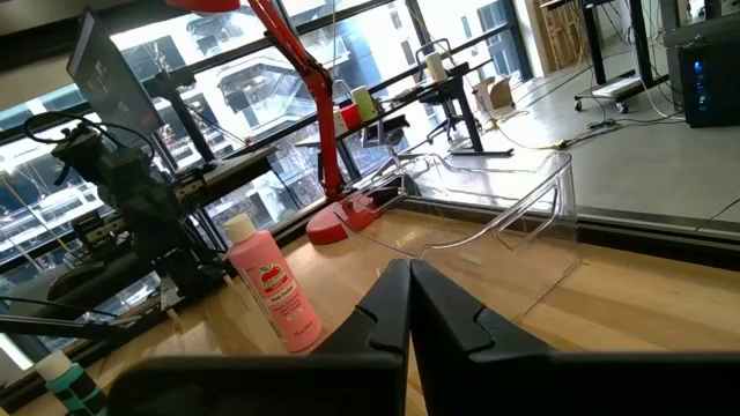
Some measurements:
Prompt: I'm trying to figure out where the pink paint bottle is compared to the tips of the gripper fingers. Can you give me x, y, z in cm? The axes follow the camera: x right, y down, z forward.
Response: (-13.4, 3.0, 27.2)

